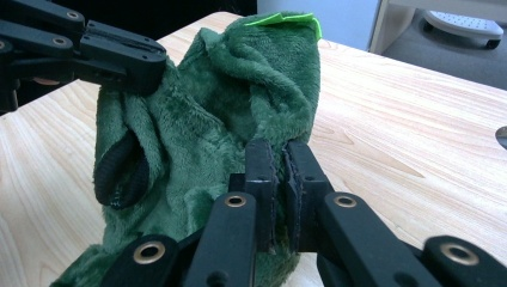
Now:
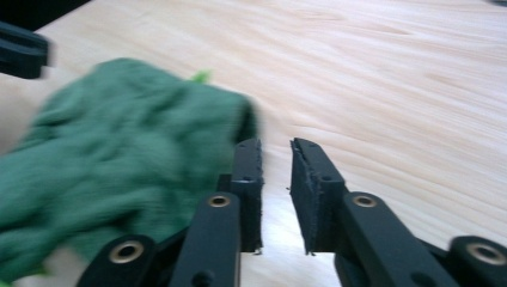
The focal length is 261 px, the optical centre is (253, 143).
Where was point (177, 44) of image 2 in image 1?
hidden
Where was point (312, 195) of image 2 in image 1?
on the gripper
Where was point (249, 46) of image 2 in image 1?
hidden
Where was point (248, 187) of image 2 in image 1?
on the gripper
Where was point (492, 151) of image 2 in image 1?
out of view
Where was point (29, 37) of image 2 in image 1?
moved
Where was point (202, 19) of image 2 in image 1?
hidden
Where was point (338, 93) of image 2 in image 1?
hidden
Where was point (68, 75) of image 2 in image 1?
[54, 170]
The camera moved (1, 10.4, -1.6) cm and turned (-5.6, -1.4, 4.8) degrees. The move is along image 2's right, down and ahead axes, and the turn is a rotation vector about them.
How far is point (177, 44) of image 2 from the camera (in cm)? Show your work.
Same point in image 1: hidden, so can't triangulate
Depth: about 32.0 cm
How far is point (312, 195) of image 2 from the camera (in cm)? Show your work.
Same point in image 1: it moves with the camera, so can't triangulate
Depth: about 7.7 cm
